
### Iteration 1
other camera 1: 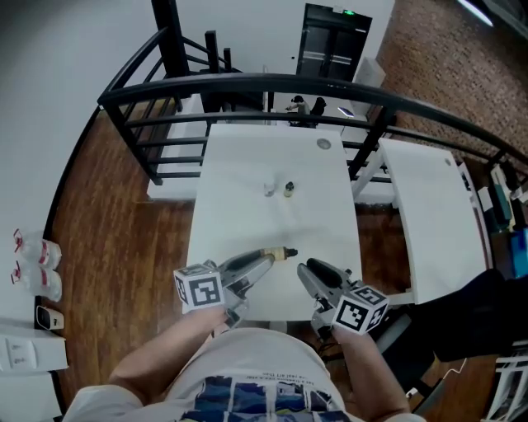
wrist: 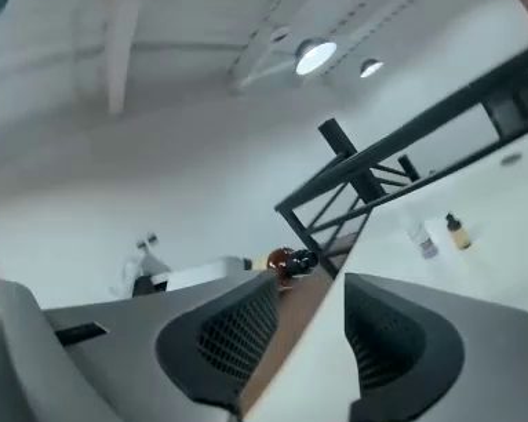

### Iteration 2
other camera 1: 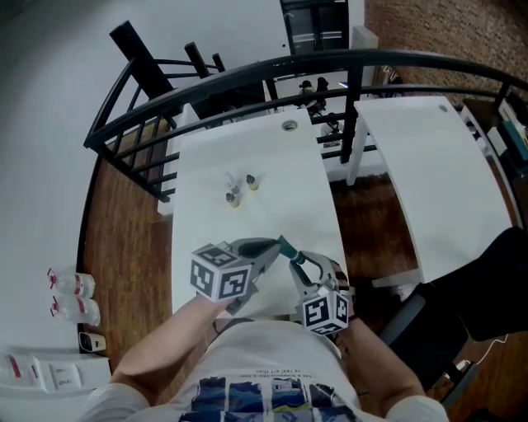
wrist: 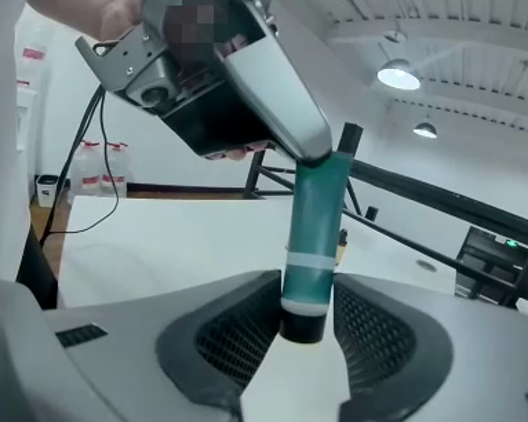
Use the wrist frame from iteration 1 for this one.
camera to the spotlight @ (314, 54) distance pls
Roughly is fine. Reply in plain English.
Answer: Its depth is about 1.8 meters.
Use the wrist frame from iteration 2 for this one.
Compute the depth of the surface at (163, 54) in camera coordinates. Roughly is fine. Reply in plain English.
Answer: I'd estimate 0.1 meters.
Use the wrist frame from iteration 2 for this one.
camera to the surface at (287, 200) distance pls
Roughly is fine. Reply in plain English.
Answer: I'd say 0.8 meters.
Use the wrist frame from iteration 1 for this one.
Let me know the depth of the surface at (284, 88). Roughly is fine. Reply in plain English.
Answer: The surface at (284, 88) sits about 3.8 meters away.
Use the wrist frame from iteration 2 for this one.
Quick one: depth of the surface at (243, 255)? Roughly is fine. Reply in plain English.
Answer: It's 0.4 meters away.
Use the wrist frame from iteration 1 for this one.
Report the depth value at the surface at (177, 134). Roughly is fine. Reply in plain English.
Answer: Depth: 2.5 meters.
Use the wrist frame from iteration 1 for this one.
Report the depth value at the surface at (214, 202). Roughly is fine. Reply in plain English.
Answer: Depth: 2.5 meters.
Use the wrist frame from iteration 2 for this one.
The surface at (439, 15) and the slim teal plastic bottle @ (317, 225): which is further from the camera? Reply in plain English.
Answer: The surface at (439, 15) is deeper.
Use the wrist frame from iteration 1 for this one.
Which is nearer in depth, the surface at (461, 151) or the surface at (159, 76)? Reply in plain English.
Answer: The surface at (159, 76) is closest.
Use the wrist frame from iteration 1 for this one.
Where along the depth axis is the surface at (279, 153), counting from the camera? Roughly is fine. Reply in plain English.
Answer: Estimated at 3.2 meters.
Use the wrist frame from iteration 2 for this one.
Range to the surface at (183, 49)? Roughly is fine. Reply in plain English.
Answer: Estimated at 0.1 meters.
